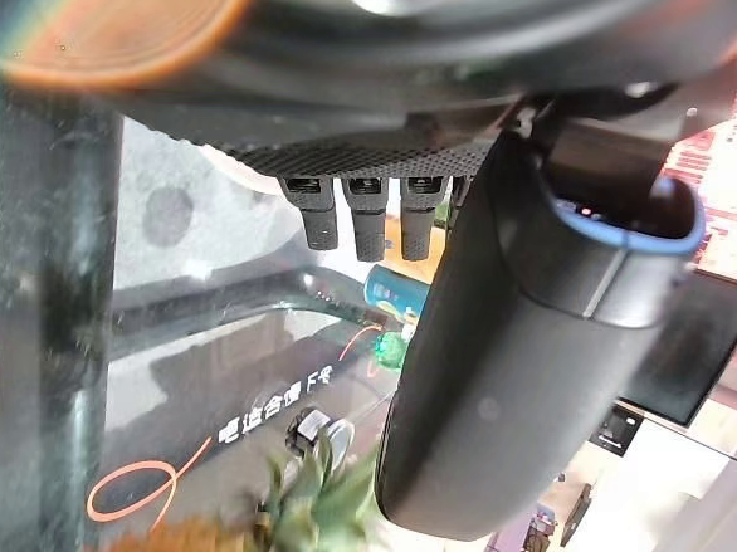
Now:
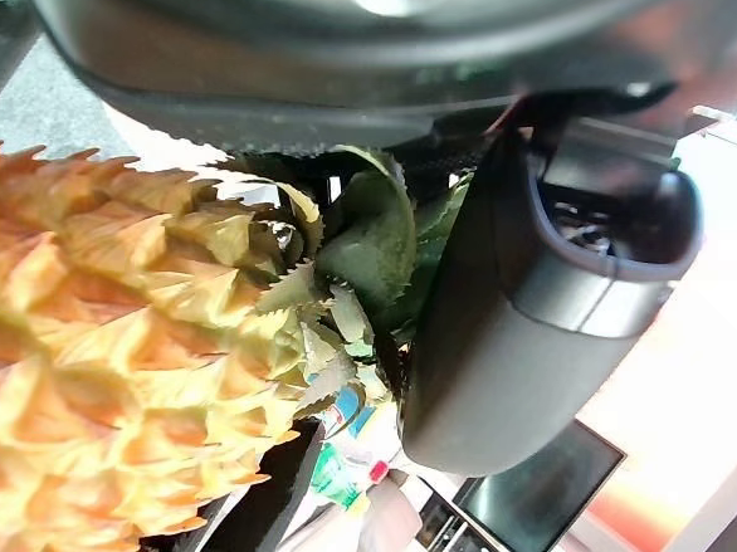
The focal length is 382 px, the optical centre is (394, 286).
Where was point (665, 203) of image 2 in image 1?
on the gripper
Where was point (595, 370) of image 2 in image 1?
on the gripper
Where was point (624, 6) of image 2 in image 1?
on the gripper
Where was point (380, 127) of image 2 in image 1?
on the gripper
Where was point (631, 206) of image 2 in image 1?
on the gripper
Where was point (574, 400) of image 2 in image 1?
on the gripper
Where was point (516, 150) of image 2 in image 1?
on the gripper
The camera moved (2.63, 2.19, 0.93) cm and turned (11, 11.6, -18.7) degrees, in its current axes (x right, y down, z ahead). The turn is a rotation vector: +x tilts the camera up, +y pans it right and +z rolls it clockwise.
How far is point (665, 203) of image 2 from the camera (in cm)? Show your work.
In image 1: it moves with the camera, so can't triangulate
Depth ≈ 5.6 cm
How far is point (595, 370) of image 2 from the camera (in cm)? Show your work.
In image 1: it moves with the camera, so can't triangulate
Depth ≈ 6.0 cm
